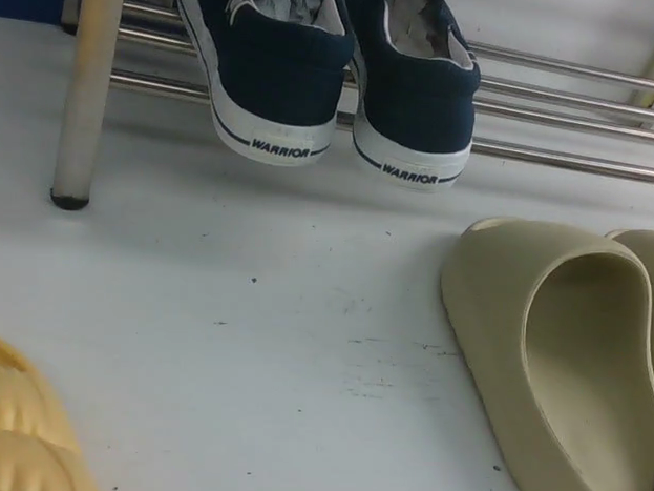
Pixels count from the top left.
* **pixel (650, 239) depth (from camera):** 59.3 cm
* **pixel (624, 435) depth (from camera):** 50.5 cm
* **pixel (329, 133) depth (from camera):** 53.1 cm
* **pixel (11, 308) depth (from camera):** 48.4 cm
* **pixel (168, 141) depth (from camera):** 65.2 cm
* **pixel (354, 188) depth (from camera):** 67.6 cm
